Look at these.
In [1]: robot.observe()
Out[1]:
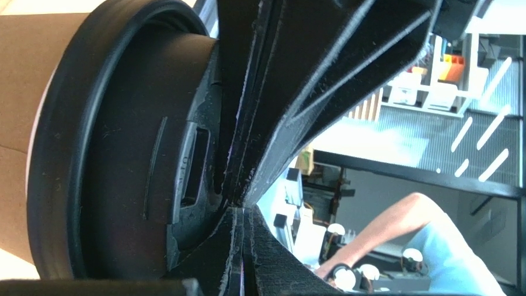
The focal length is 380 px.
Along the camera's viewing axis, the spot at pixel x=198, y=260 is 8.5 cm out.
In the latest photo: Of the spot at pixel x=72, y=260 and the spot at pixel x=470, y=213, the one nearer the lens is the spot at pixel x=72, y=260.
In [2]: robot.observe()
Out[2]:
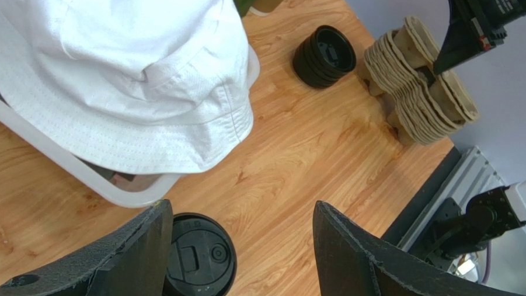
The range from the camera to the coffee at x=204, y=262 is 32.9 cm.
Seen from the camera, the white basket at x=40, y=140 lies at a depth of 30.3 cm.
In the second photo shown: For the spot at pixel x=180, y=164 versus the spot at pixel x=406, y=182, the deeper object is the spot at pixel x=406, y=182.
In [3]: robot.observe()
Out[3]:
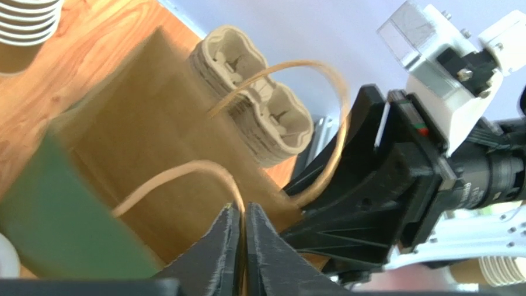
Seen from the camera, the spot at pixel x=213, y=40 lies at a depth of 53.5 cm.
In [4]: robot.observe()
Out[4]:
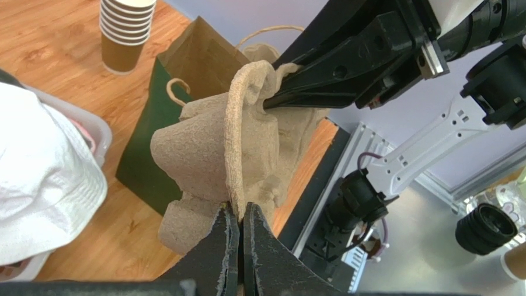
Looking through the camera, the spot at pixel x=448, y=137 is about 53.8 cm away.
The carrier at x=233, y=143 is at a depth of 13.1 cm.
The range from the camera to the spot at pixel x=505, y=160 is 85.2 cm.
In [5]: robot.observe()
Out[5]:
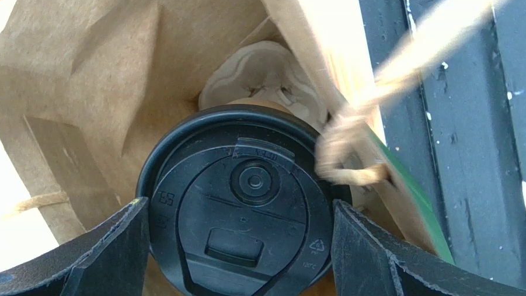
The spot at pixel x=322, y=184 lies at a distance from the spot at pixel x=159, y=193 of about 6.0 cm.
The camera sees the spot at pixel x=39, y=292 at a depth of 6.3 cm.
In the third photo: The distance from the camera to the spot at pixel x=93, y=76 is 50.9 cm.
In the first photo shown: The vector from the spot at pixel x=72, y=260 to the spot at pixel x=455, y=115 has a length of 473.6 cm.
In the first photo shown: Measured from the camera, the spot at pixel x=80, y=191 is 7.7 cm away.
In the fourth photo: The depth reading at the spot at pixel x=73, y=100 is 65.7 cm.
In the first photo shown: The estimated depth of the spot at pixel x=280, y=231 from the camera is 78.9 cm.
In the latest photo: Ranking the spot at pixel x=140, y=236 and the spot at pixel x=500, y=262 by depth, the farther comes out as the spot at pixel x=500, y=262.
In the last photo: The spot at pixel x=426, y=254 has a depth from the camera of 9.5 cm.
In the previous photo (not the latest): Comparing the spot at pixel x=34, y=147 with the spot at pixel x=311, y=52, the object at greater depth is the spot at pixel x=34, y=147.
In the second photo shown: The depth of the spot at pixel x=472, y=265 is 67.3 cm.
